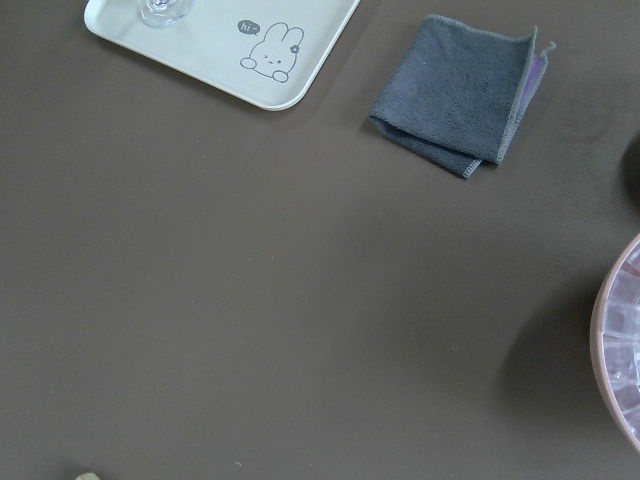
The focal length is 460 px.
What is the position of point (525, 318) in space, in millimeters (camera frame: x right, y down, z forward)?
(167, 65, 377)

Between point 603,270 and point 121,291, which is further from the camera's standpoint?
point 121,291

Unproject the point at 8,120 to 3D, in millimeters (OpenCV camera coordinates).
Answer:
(-372, -140, 548)

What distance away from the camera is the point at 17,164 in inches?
20.80

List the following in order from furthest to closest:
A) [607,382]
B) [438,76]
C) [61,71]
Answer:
[61,71], [438,76], [607,382]

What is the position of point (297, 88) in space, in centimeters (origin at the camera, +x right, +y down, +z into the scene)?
(-2.4, -15.3, 47.1)

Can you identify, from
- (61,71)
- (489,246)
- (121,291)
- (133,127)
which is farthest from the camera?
(61,71)

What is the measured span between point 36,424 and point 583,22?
0.642 metres

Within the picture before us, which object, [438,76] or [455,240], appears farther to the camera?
[438,76]

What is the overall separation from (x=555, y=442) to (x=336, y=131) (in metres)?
0.324

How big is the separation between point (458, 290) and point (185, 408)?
26.5cm

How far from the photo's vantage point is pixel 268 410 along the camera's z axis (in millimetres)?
402

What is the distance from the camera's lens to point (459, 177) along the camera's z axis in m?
0.416

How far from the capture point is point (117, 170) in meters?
0.497

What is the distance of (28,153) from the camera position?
0.529m

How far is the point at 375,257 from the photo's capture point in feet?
1.361

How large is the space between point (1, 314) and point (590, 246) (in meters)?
0.572

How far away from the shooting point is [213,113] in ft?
1.601

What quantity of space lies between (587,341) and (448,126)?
21.3 centimetres

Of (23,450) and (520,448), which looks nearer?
(520,448)

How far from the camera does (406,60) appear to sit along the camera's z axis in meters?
0.438

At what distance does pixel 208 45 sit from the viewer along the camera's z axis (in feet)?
1.670

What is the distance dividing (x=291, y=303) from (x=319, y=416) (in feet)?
0.327
